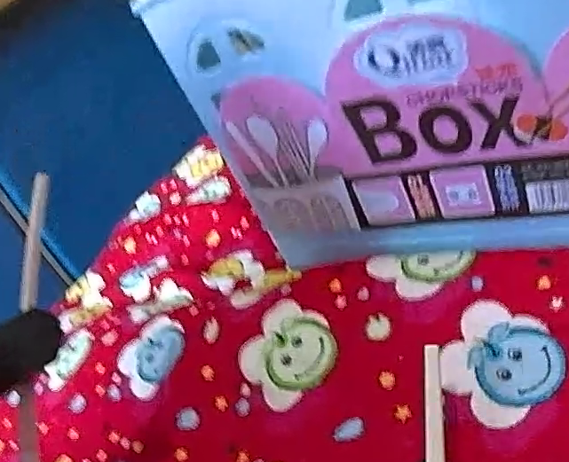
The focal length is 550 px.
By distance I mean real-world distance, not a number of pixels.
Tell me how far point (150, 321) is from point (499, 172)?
17.0 cm

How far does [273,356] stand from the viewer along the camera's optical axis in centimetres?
18.8

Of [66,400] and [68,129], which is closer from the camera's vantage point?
[66,400]

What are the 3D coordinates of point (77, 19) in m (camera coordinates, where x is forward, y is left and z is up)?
(0.587, 0.255, 0.264)

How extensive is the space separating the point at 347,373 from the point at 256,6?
12.1 centimetres

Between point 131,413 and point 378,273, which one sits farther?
point 131,413

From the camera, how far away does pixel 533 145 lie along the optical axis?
15.1 centimetres

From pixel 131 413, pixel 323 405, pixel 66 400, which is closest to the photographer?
pixel 323 405

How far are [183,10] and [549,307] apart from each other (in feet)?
0.508

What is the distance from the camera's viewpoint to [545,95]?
0.457ft

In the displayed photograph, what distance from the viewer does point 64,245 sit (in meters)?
0.619

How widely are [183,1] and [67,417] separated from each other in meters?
0.185

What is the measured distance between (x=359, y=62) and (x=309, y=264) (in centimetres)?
10.0

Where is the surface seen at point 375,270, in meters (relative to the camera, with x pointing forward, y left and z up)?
(0.193, -0.033, -0.014)

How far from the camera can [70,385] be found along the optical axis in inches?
9.96

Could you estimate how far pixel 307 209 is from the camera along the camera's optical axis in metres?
0.211

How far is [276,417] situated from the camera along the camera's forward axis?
17.2cm

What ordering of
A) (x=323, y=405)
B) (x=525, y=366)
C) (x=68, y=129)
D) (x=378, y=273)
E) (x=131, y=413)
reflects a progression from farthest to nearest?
1. (x=68, y=129)
2. (x=131, y=413)
3. (x=378, y=273)
4. (x=323, y=405)
5. (x=525, y=366)

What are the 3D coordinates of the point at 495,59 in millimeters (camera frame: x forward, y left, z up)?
(139, -54, 50)

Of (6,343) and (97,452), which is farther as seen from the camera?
(97,452)

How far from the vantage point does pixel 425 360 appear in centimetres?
15.4

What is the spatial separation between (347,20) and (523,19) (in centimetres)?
4.9

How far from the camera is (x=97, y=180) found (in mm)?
639
